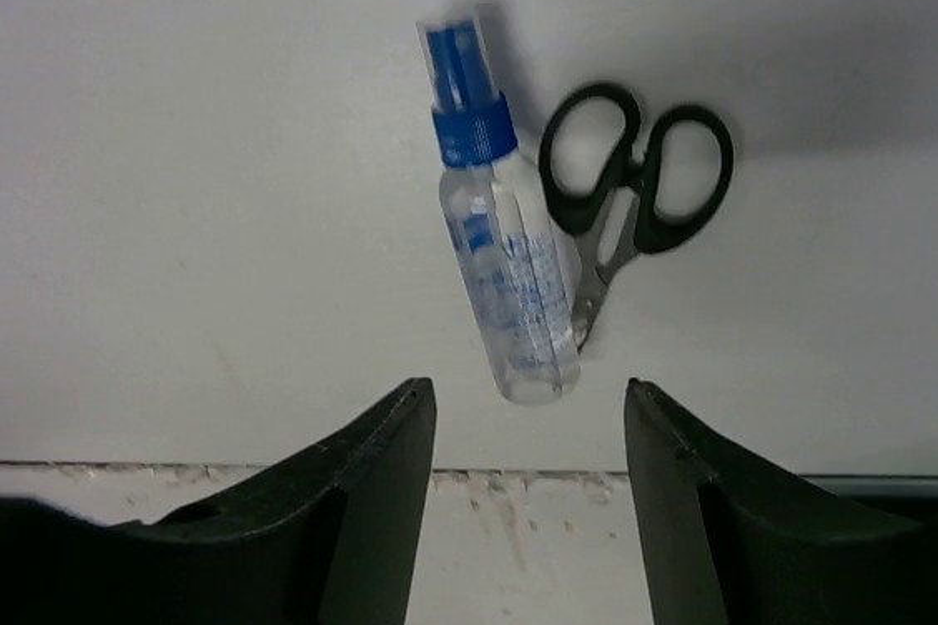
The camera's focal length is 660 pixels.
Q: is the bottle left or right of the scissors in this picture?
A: left
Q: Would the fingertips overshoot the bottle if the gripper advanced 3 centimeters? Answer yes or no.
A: no
